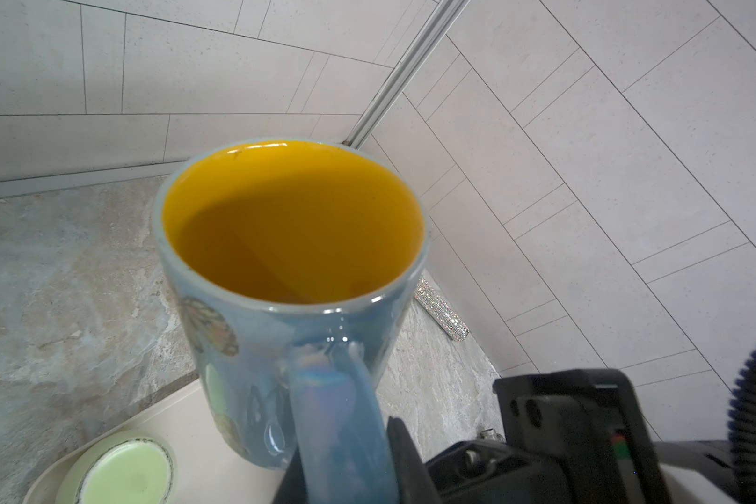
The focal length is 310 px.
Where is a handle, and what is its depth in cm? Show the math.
Position in the image: (341, 434)
Edges: (297, 438), (383, 422)
Span in pixels = √((383 − 297)² + (438 − 422)²) = 87 px
True span ≈ 1.9 cm
Distance from the camera = focal length × true span / span in pixels = 310 × 1.9 / 87 = 6.8 cm
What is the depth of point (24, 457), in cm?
27.0
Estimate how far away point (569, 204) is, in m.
0.589
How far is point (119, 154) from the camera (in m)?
0.447
